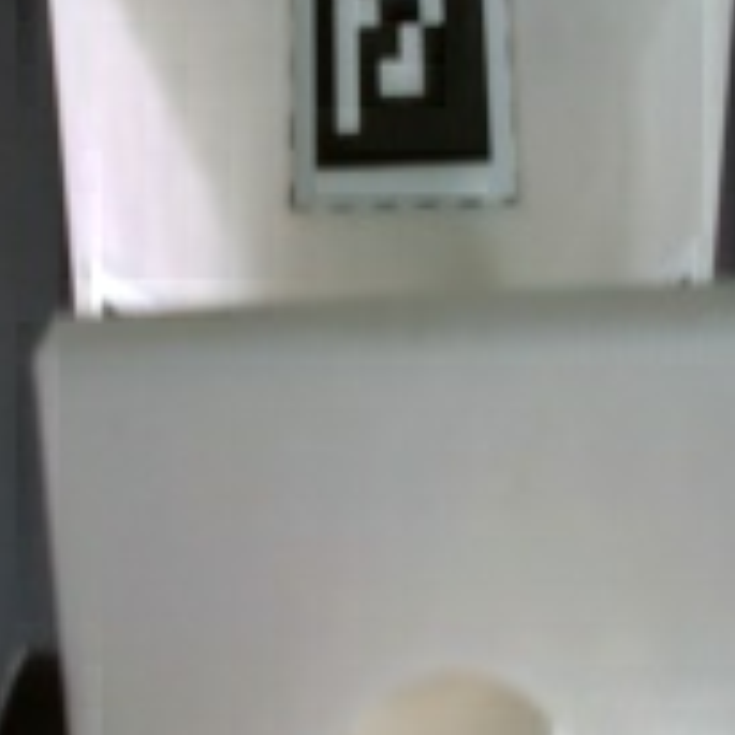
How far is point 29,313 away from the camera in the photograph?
0.124 metres

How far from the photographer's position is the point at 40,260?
0.403 feet

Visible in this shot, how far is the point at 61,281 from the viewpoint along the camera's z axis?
4.86 inches

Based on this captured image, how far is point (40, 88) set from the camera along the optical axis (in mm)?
117

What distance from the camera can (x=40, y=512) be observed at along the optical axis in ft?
0.433
